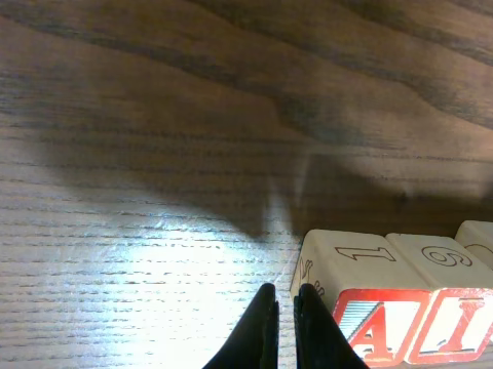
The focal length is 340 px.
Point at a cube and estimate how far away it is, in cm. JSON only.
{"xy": [371, 287], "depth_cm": 8.8}
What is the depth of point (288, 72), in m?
0.090
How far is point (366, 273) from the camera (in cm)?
9.3
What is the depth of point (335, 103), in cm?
9.6
